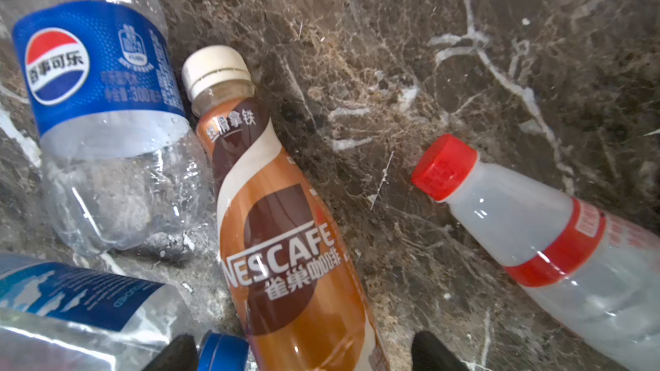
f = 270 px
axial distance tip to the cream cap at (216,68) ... 74 millimetres.
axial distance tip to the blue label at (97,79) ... 47 millimetres.
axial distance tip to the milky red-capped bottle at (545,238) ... 38 millimetres.
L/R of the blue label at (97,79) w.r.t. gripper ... Left.
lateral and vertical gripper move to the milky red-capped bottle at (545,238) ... 111 millimetres right, 15 millimetres up.
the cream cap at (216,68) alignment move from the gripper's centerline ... 38 millimetres left, 79 millimetres up.
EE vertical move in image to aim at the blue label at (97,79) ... Up.
